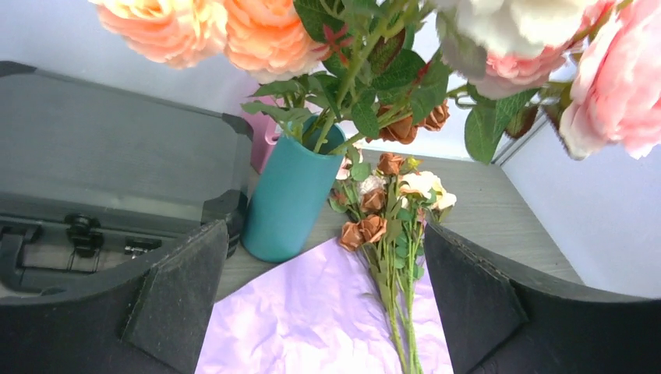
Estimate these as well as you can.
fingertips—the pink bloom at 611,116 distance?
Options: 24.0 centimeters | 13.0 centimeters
13.0 centimeters
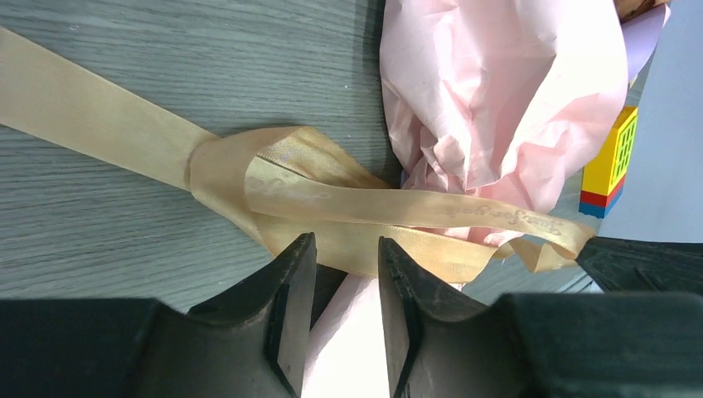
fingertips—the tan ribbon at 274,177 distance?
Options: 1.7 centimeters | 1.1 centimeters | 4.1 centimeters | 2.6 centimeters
4.1 centimeters
